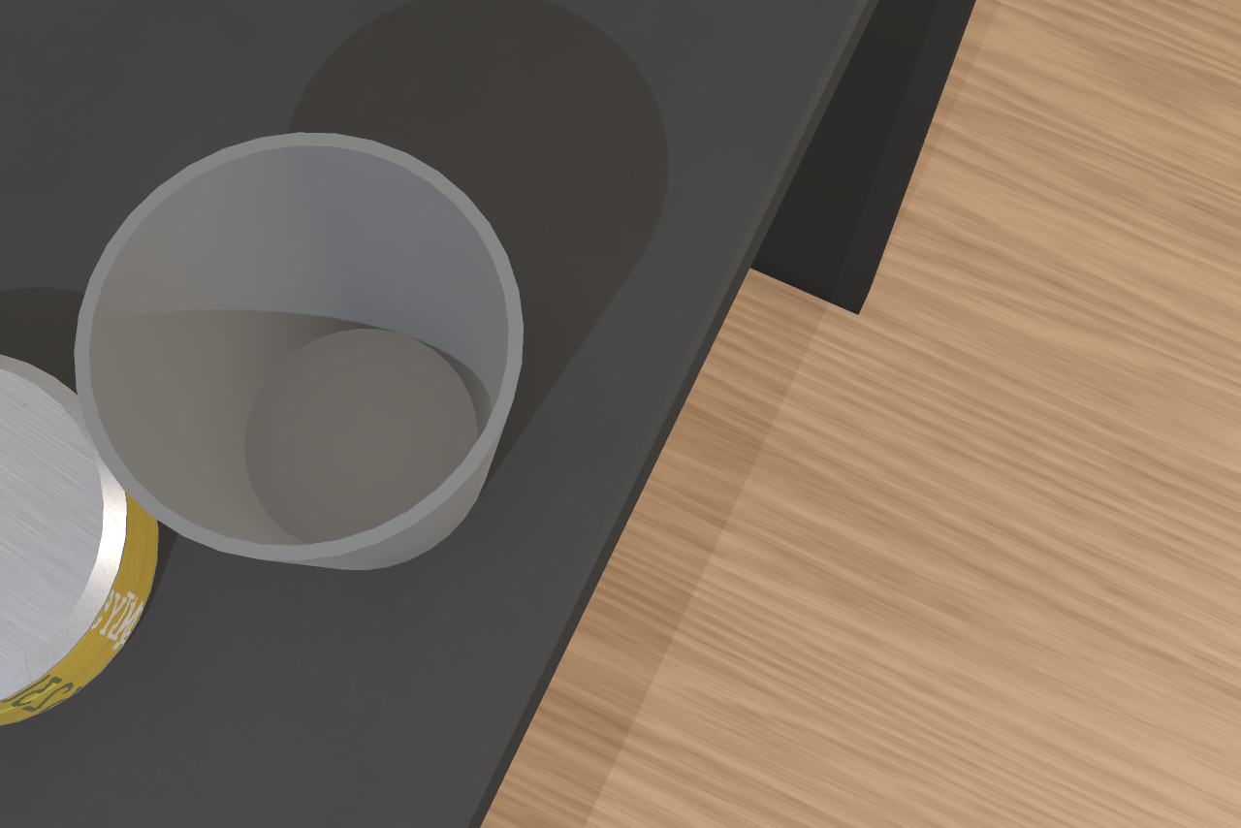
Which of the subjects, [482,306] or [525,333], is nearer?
[482,306]

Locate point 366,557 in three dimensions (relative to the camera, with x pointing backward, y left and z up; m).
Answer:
(-0.367, 0.053, -0.030)

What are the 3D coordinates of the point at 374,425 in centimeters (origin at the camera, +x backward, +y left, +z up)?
(-42.8, 6.0, -0.3)

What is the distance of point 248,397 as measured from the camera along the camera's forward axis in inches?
16.80

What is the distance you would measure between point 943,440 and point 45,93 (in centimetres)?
87.7

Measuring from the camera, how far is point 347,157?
0.36 metres

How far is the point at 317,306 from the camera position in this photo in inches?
16.59

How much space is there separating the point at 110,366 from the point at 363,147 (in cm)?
6.9

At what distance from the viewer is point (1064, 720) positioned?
1.19 metres

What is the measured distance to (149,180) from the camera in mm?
451

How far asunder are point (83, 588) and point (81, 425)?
3.8 centimetres

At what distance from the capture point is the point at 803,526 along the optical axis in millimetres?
1225

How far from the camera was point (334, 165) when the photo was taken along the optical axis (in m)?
0.37

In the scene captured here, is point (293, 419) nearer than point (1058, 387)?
Yes

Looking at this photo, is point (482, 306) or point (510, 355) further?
point (482, 306)

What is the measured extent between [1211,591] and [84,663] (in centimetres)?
97.1

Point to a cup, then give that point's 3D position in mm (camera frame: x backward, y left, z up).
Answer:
(302, 352), at (-433, 79, 15)

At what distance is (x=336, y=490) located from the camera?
0.42m
